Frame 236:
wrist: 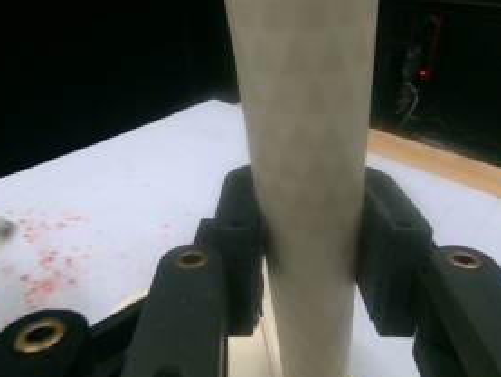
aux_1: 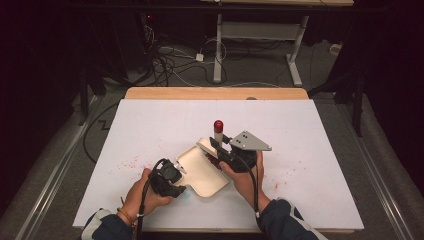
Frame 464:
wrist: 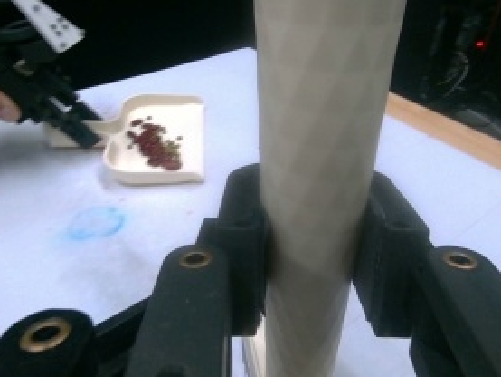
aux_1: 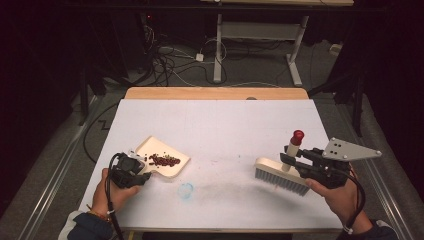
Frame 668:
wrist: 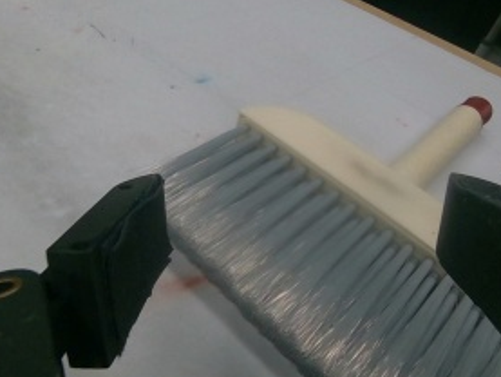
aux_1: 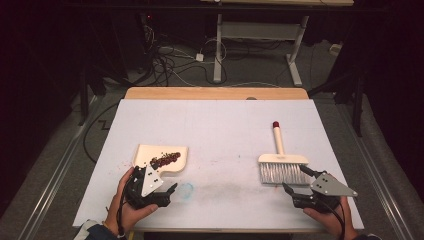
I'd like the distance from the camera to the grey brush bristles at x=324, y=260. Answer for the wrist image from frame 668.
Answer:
Around 148 mm.
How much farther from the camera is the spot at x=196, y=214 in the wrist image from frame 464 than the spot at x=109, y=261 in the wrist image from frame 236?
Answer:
78 mm.
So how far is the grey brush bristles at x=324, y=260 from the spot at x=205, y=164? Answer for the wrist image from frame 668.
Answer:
Around 67 mm.
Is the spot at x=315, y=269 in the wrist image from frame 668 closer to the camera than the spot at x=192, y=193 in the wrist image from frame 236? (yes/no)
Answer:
Yes.
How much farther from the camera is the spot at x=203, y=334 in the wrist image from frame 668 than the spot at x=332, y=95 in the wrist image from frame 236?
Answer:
77 mm.
